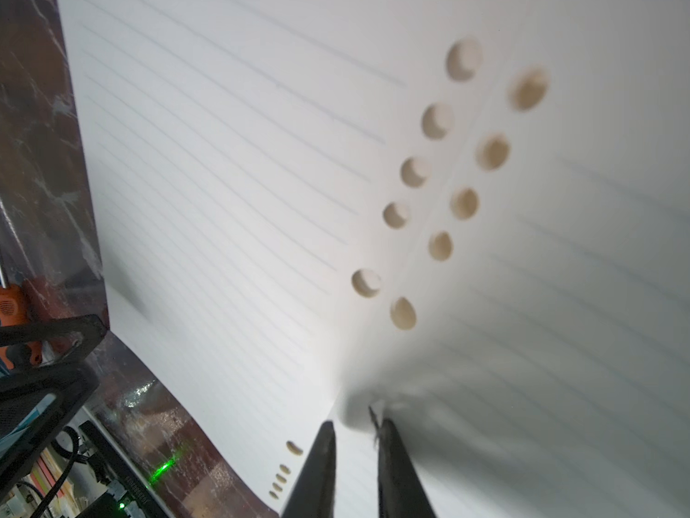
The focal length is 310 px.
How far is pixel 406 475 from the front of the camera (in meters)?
0.071

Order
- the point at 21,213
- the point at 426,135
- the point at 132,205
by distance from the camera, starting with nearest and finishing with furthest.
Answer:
the point at 426,135 → the point at 132,205 → the point at 21,213

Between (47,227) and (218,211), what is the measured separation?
0.189 metres

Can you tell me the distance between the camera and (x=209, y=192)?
0.343 ft

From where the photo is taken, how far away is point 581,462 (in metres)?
0.069

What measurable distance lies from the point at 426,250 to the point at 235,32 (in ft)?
0.226

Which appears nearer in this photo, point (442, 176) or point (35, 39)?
point (442, 176)

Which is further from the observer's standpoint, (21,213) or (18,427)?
(21,213)

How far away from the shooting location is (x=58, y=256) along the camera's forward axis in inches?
8.69

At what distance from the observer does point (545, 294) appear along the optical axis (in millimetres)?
61

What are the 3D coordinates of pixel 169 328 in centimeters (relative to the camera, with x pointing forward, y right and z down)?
(15.6, -8.6, 3.2)

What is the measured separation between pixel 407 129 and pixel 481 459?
0.082 meters

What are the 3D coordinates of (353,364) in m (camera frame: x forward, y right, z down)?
(0.098, 0.003, 0.031)

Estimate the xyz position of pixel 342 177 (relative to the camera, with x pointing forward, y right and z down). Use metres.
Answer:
(0.077, -0.001, -0.019)

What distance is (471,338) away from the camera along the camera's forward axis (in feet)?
0.241

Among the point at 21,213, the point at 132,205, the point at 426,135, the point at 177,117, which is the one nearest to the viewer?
the point at 426,135

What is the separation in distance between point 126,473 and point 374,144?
1.334 ft

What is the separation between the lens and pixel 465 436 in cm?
8.4

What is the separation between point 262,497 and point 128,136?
0.578 feet

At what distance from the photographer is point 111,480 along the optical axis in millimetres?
335

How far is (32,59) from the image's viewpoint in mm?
144

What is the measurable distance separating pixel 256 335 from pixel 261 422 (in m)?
0.047

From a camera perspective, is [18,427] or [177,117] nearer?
[177,117]
